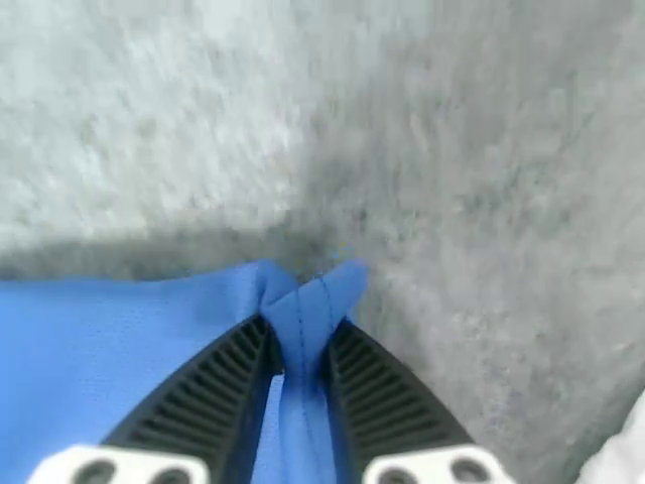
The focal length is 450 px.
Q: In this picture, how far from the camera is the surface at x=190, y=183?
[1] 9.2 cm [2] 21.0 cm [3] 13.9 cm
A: 3
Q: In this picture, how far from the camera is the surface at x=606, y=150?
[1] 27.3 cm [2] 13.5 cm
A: 2
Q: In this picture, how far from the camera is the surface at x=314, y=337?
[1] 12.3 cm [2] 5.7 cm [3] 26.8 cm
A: 1
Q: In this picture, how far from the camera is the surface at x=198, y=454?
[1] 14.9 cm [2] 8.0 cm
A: 2
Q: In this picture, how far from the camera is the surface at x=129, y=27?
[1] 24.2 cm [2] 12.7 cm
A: 2
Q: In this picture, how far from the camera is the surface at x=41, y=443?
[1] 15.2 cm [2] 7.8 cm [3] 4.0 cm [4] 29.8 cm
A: 1
